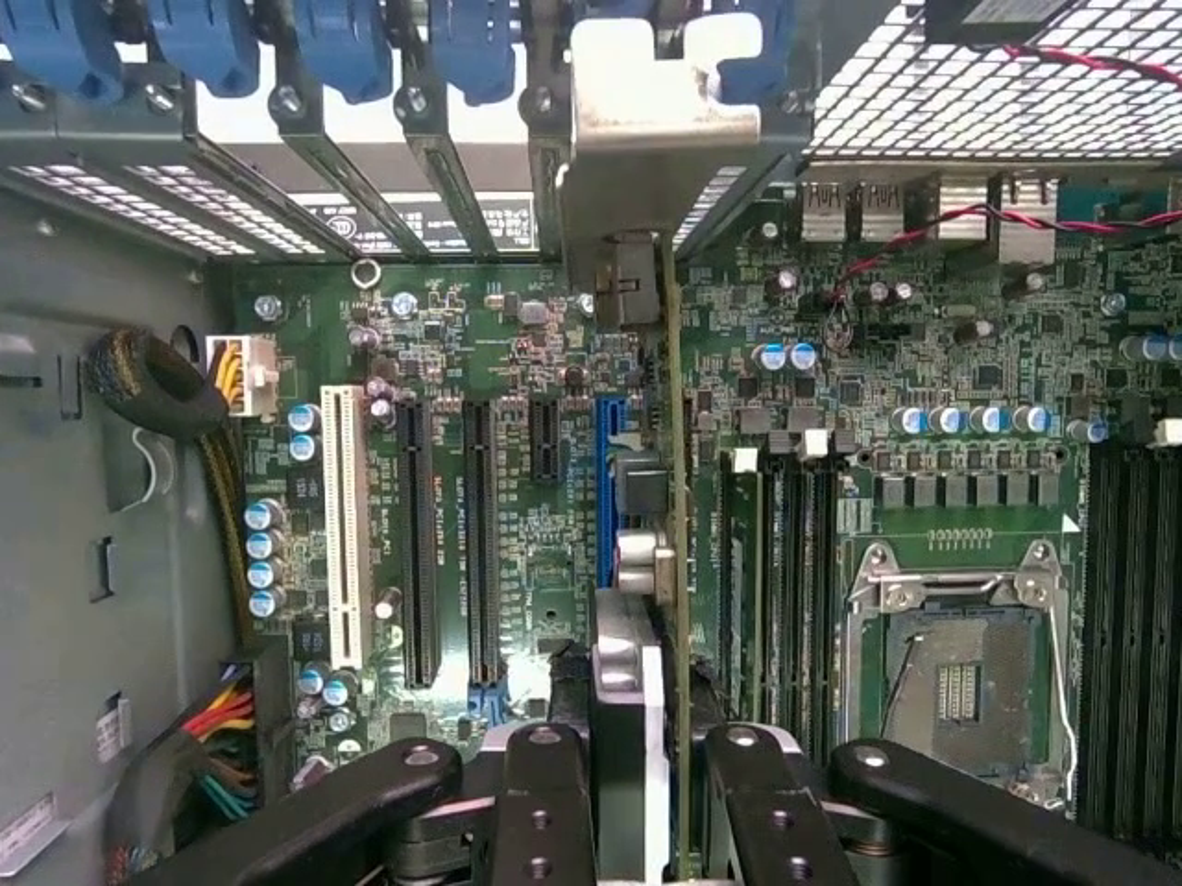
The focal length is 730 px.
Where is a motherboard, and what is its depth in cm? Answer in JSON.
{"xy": [892, 447], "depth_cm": 23.5}
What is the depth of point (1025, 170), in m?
0.199
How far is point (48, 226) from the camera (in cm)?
15.2
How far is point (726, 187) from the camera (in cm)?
14.9
